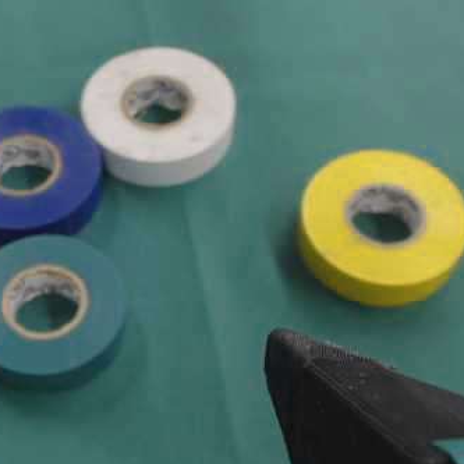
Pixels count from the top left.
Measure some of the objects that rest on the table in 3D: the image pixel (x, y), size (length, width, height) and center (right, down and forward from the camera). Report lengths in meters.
- white tape roll: [158, 116]; [0.076, 0.074, 0.018]; [-0.037, -0.056, 0.451] m

